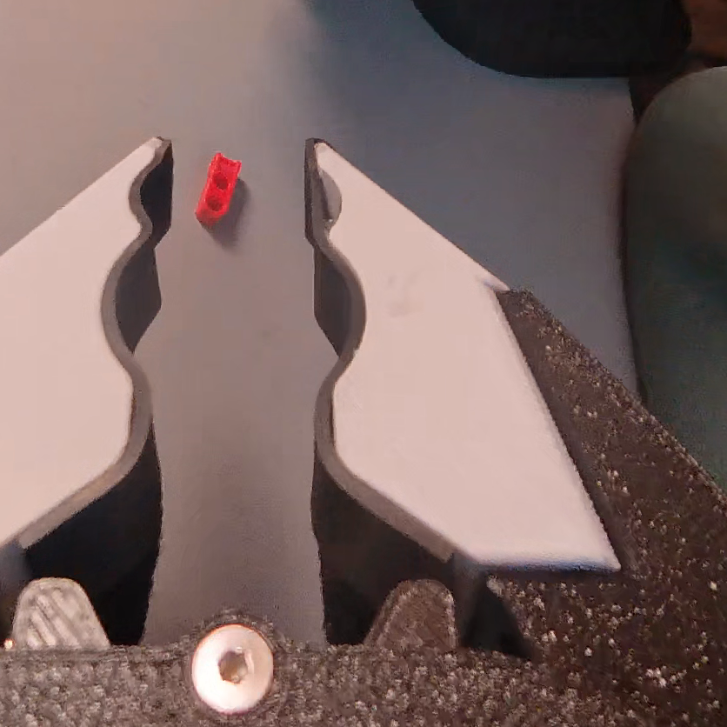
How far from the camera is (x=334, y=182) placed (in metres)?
0.118

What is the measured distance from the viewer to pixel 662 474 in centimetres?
8.1

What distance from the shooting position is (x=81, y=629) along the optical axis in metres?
0.060

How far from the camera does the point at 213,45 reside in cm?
21.9

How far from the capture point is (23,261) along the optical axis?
0.095 meters

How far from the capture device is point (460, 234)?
255 millimetres

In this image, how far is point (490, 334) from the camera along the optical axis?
0.307 ft

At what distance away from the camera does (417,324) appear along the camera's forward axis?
9.3 centimetres
